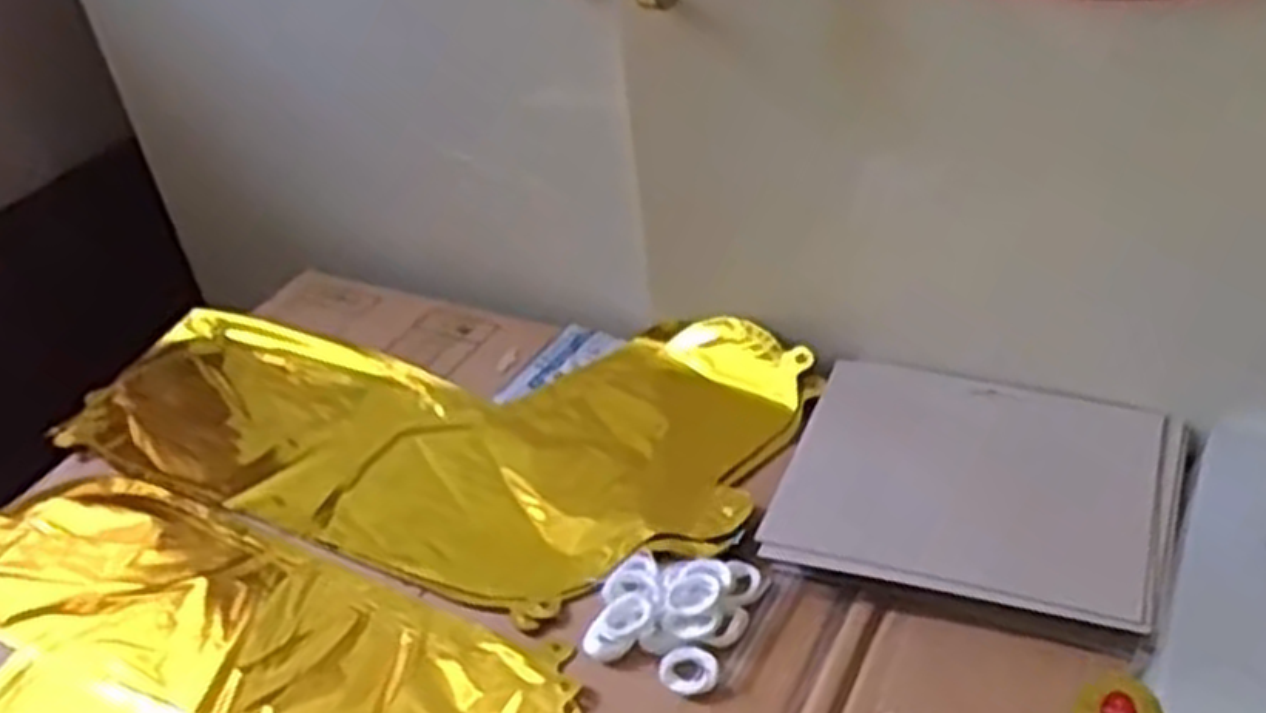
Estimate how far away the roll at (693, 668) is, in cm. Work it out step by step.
Opposite edges: (657, 671), (721, 671)
Real size ≈ 3.0 cm
Size in the image = 721 - 657 = 64 px
Focal length ≈ 1210 px
Depth = focal length · real size / size in the image = 1210 · 3.0 / 64 = 56.7 cm
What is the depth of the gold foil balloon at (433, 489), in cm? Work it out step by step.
Opposite edges: (56, 432), (782, 447)
Real size ≈ 42.9 cm
Size in the image = √((782 - 56)² + (447 - 432)²) = 726 px
Depth = focal length · real size / size in the image = 1210 · 42.9 / 726 = 71.5 cm
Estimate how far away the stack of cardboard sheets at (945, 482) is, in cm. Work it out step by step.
Opposite edges: (792, 452), (1174, 528)
Real size ≈ 21.0 cm
Size in the image = √((1174 - 792)² + (528 - 452)²) = 389 px
Depth = focal length · real size / size in the image = 1210 · 21.0 / 389 = 65.3 cm
